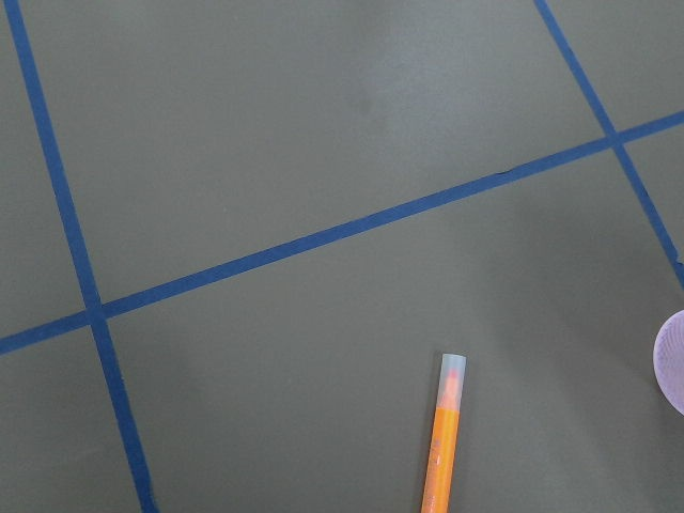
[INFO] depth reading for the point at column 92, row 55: 0.366 m
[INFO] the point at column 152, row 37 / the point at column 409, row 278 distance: 0.264 m
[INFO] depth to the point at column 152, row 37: 0.373 m
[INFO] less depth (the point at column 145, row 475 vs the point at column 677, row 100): the point at column 145, row 475
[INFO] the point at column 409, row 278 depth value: 0.352 m
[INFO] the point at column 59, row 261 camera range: 0.332 m
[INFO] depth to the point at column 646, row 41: 0.416 m
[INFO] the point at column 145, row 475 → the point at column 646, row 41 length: 0.507 m
